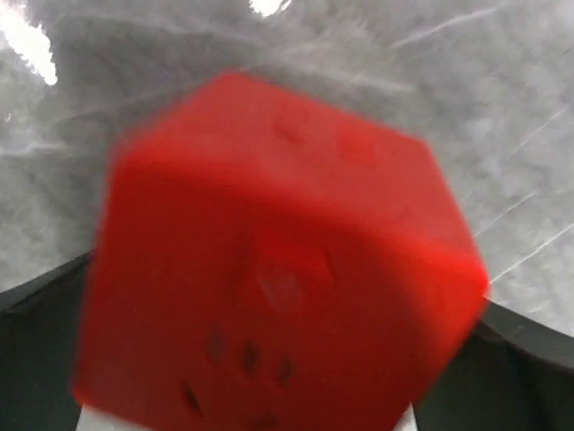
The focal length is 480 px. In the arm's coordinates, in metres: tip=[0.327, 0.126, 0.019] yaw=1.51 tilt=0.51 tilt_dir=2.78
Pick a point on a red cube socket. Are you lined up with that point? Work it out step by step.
Red cube socket: at (277, 281)
Where the gripper would land: (250, 261)
Gap right in the picture ≈ -0.002 m
Gap up in the picture ≈ 0.029 m (as if seen from straight overhead; perspective puts the point's pixel below the landing spot)
Picture right, in the arm's axes = (cos(yaw), sin(yaw)) = (cos(1.51), sin(1.51)) = (0.061, 0.998)
Picture up, in the arm's axes = (-sin(yaw), cos(yaw)) = (-0.998, 0.061)
Move = gap right × picture right + gap up × picture up = -0.002 × (0.061, 0.998) + 0.029 × (-0.998, 0.061) = (-0.029, 0.000) m
Target = tip + move = (0.327, 0.126) + (-0.029, 0.000) = (0.298, 0.126) m
Length of the move = √((-0.029)² + 0.000²) = 0.029 m
Lined up (within 0.02 m)? 0.029 ≥ 0.02, so no
